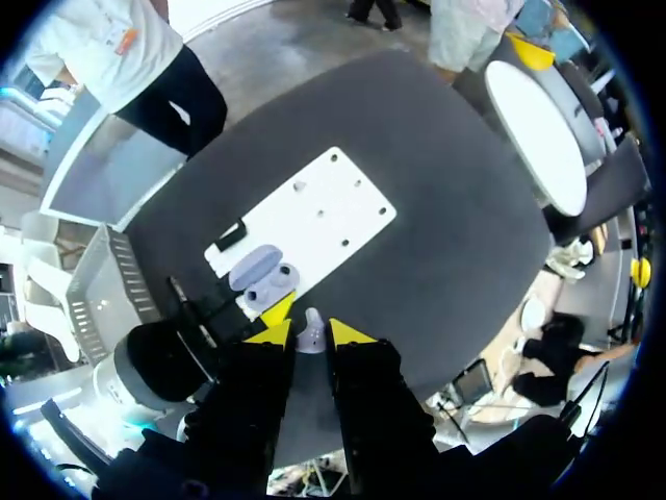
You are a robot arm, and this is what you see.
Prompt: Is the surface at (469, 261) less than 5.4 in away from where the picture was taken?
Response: no

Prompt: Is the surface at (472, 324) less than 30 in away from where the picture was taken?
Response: yes

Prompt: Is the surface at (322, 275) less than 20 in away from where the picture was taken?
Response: yes

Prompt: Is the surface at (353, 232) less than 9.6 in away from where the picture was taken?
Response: no

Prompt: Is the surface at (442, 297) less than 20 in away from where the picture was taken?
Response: yes

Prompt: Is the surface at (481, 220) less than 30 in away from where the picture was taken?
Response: yes

